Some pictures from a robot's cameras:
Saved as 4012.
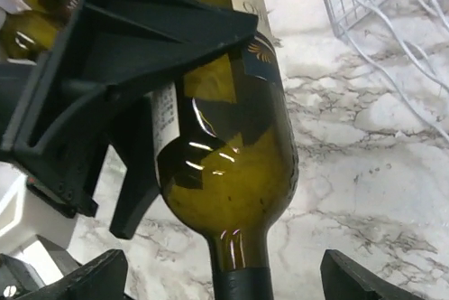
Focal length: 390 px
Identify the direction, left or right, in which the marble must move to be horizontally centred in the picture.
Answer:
left
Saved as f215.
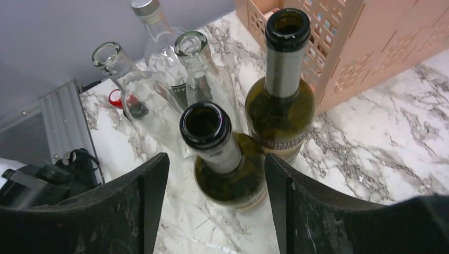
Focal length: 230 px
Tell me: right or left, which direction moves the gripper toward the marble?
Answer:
right
